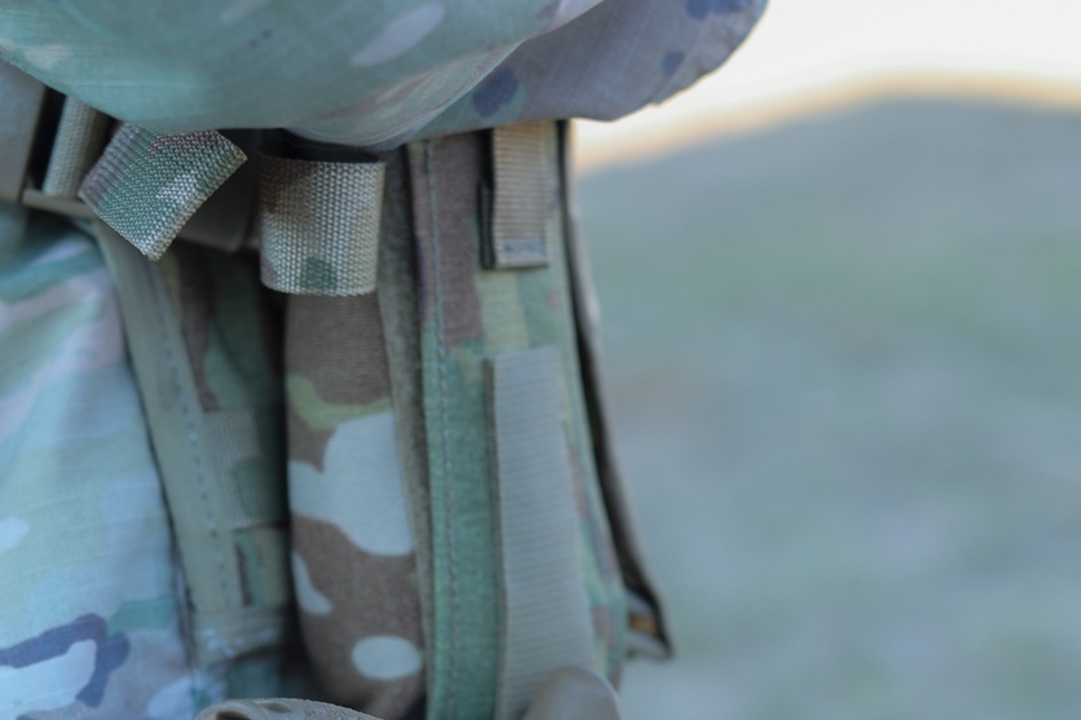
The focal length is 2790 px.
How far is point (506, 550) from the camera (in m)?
0.647
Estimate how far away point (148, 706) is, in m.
0.632
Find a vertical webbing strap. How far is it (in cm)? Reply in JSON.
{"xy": [207, 465], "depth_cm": 64.5}
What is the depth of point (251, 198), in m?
0.624
